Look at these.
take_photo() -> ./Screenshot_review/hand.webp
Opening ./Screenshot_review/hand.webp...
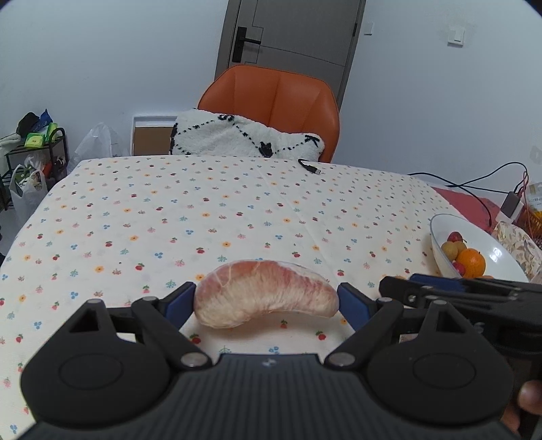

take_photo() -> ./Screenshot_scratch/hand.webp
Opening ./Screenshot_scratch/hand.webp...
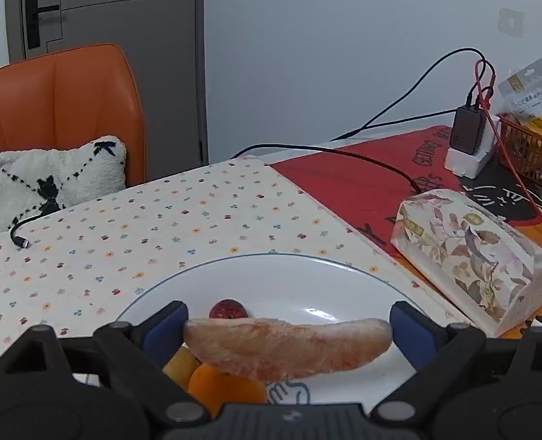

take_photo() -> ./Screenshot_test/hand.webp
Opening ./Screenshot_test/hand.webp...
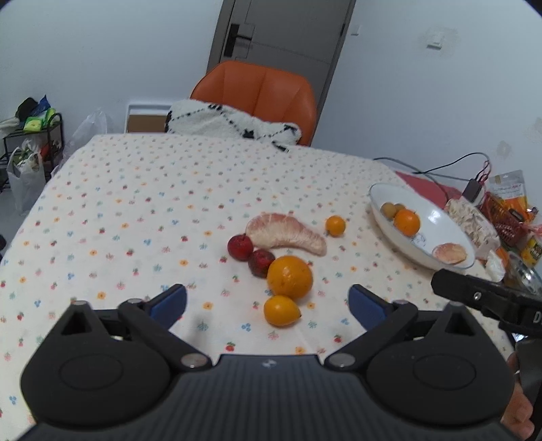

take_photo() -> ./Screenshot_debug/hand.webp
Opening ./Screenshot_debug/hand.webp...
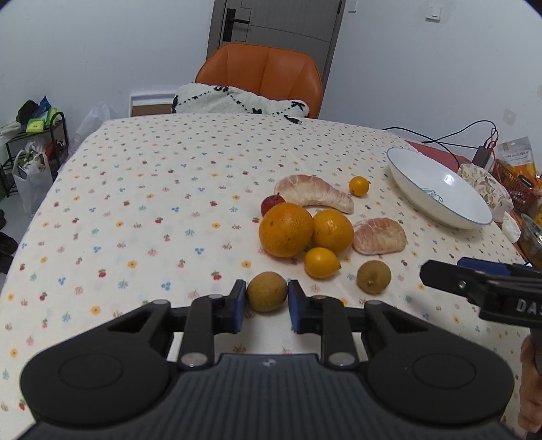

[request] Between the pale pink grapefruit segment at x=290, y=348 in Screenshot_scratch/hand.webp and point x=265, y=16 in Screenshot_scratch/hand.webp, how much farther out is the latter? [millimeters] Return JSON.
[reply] {"estimate_mm": 1003}
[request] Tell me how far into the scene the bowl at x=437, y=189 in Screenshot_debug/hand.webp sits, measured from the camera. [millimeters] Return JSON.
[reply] {"estimate_mm": 373}
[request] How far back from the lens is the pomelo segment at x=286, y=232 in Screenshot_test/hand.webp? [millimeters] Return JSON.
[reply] {"estimate_mm": 269}
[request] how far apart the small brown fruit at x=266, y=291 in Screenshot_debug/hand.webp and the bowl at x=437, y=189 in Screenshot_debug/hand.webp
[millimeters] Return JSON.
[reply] {"estimate_mm": 391}
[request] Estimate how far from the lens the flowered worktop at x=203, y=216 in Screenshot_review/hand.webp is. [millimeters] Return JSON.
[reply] {"estimate_mm": 263}
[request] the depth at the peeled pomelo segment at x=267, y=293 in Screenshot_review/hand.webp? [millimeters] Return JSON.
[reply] {"estimate_mm": 139}
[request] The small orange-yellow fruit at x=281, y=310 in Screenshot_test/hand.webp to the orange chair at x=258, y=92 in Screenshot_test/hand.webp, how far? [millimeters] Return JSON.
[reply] {"estimate_mm": 927}
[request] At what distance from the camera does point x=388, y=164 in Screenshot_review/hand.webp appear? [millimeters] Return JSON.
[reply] {"estimate_mm": 1257}
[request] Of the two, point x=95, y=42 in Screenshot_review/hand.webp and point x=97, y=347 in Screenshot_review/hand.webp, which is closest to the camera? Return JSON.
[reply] {"estimate": "point x=97, y=347 in Screenshot_review/hand.webp"}
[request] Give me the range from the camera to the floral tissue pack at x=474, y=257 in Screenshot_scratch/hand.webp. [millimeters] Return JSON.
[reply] {"estimate_mm": 240}
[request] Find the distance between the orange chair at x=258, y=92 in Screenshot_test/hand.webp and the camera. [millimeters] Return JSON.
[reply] {"estimate_mm": 895}
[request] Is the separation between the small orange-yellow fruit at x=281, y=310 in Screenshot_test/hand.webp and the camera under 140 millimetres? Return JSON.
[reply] {"estimate": false}
